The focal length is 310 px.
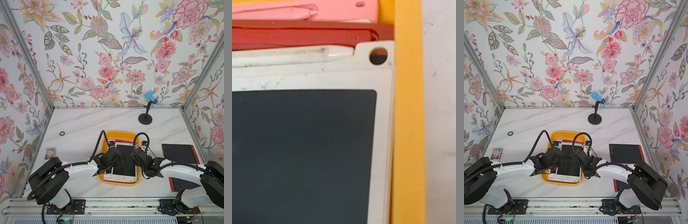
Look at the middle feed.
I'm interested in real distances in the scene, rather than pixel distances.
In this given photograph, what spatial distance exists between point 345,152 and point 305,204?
0.079 feet

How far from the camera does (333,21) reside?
0.533ft

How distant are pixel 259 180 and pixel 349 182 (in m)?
0.037

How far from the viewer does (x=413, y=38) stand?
0.281 ft

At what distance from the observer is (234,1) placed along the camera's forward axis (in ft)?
0.617

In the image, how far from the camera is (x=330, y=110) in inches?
5.18

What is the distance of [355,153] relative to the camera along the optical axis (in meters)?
0.122

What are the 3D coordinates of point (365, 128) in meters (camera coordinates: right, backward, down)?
(0.009, -0.124, 0.006)

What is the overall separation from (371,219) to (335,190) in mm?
18

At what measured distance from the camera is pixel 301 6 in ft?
0.569

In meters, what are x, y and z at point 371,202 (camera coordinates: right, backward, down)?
(0.011, -0.114, 0.032)

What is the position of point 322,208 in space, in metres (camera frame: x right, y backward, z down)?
(-0.007, -0.119, 0.035)

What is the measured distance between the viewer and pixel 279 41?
158 mm

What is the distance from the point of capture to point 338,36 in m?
0.148

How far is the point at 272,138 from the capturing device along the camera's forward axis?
13.5cm

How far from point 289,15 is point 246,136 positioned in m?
0.066
